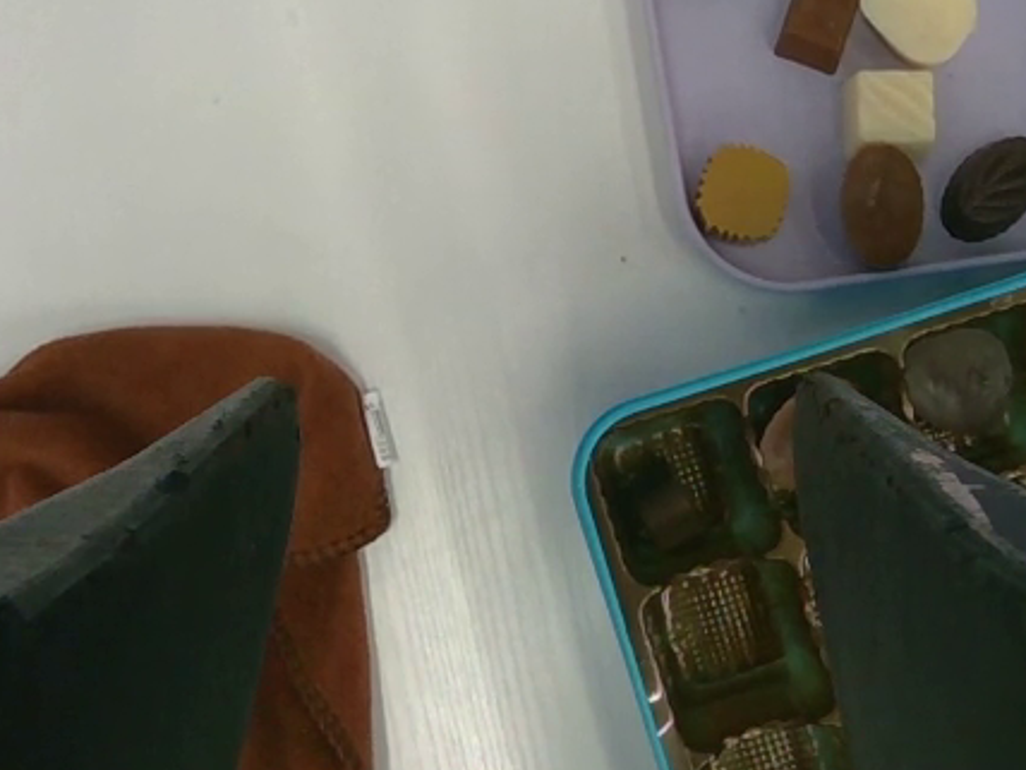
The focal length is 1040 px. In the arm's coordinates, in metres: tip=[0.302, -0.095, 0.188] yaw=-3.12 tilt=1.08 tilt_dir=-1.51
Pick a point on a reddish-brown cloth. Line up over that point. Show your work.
Reddish-brown cloth: pixel (104, 389)
Going straight down, the gripper lands at: (586, 431)
Gap right in the picture ≈ -0.152 m
Gap up in the picture ≈ 0.016 m
Picture right, in the arm's axes = (cos(yaw), sin(yaw)) = (cos(-3.12), sin(-3.12)) = (-1.000, -0.022)
Picture up, in the arm's axes = (-sin(yaw), cos(yaw)) = (0.022, -1.000)
Move = gap right · picture right + gap up · picture up = -0.152 · (-1.000, -0.022) + 0.016 · (0.022, -1.000) = (0.152, -0.013) m
Target = tip + move = (0.302, -0.095) + (0.152, -0.013) = (0.454, -0.108) m
Distance to move = √(0.152² + (-0.013)²) = 0.153 m
Lined up before the move (within 0.02 m)? 0.153 ≥ 0.02, so no
